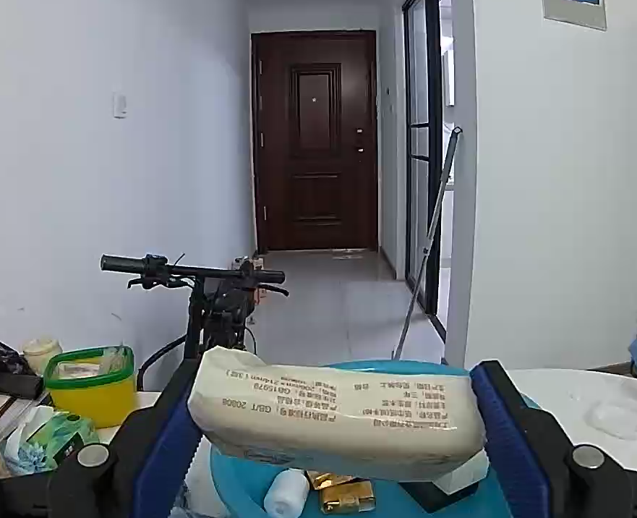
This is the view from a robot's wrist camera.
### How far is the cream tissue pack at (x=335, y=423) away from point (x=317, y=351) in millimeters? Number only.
2391

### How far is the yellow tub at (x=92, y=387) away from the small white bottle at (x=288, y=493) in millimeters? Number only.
315

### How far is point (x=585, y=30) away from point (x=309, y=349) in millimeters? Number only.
2133

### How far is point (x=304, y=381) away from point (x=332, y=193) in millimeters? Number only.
4317

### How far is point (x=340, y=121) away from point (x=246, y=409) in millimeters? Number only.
4300

